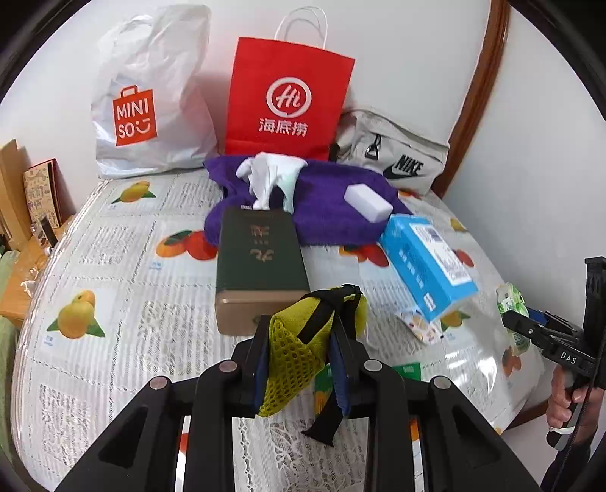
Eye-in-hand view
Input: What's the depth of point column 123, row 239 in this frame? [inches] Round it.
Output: 10 inches
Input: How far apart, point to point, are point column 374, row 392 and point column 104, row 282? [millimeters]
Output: 286 millimeters
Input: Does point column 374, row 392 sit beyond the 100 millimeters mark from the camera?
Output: Nope
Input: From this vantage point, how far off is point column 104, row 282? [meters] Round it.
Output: 0.20 meters
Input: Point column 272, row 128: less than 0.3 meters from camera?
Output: Nope
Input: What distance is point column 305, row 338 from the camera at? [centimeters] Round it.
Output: 10 centimeters
